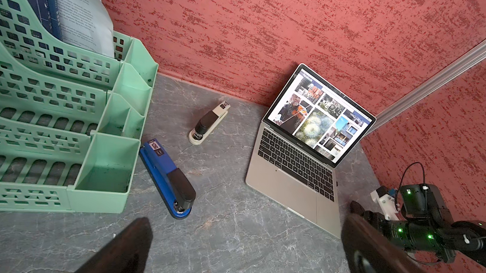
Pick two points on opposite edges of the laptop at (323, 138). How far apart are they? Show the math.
Physical size ≈ 35.9 cm
Edges: (284, 206), (348, 97)
Size in the image = √((348 − 284)² + (206 − 97)²) = 126 px
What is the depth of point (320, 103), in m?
0.619
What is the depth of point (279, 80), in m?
0.660
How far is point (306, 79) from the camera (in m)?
0.596
